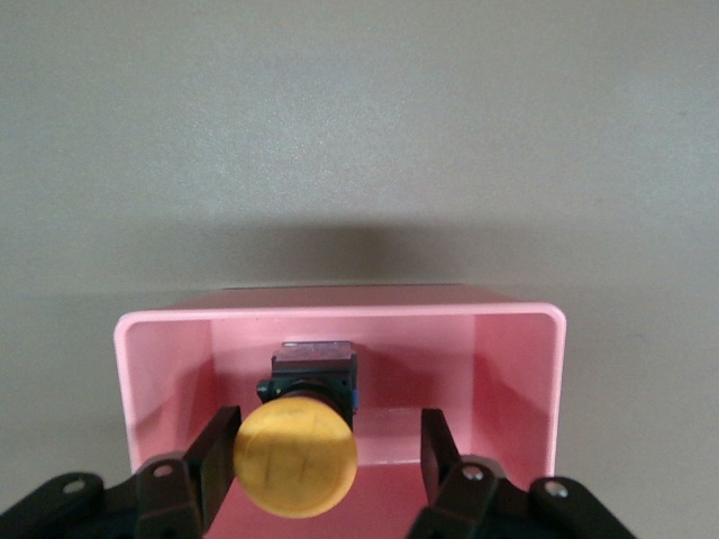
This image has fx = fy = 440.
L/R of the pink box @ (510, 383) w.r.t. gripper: right
